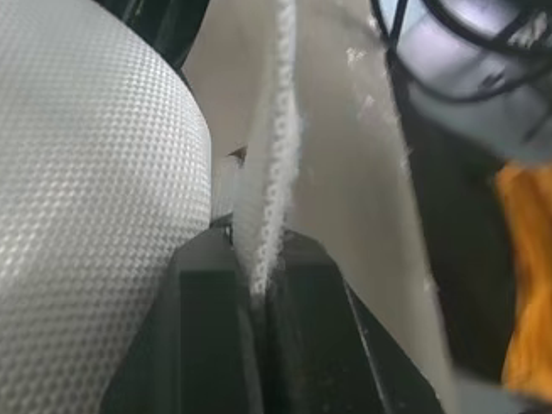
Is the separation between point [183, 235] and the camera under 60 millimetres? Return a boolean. false
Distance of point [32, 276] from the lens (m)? about 0.076 metres
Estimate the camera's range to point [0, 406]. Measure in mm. about 68 millimetres
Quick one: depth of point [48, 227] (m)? about 0.081 metres
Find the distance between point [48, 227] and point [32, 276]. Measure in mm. about 7 millimetres
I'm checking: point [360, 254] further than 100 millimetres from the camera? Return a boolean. true
